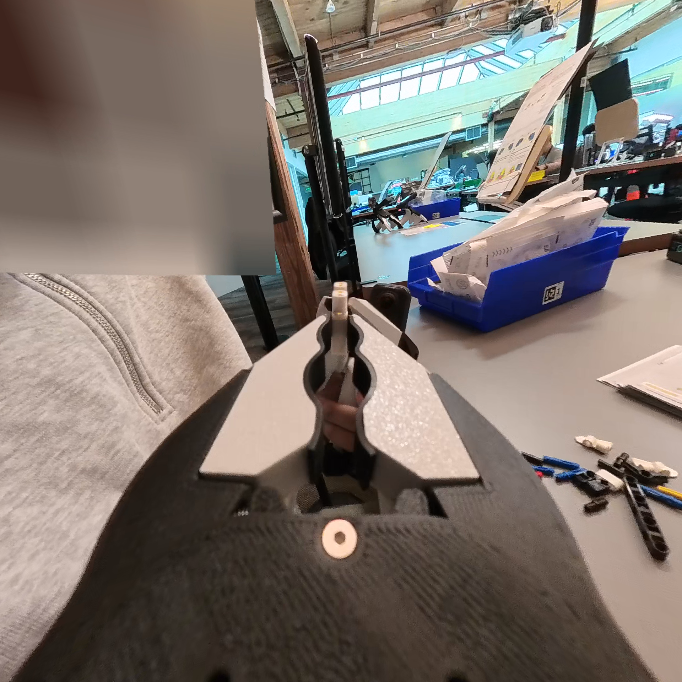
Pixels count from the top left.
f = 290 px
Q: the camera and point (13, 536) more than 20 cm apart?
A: no
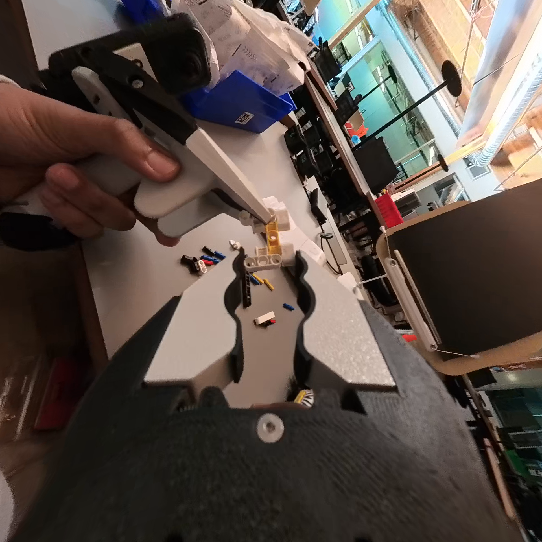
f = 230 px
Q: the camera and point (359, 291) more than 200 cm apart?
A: no
